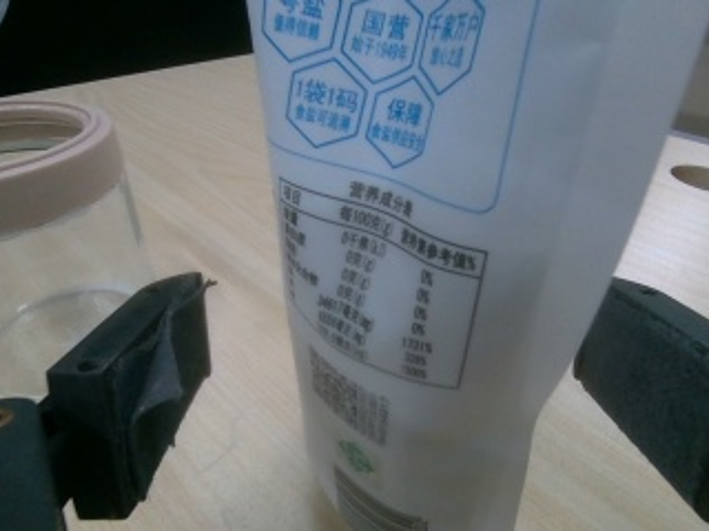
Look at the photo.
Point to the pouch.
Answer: (433, 266)
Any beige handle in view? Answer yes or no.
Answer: No.
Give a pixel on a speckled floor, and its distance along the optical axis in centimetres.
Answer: I don't see a speckled floor.
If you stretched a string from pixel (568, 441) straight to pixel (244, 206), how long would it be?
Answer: 21.9 cm.
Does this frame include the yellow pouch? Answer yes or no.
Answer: No.
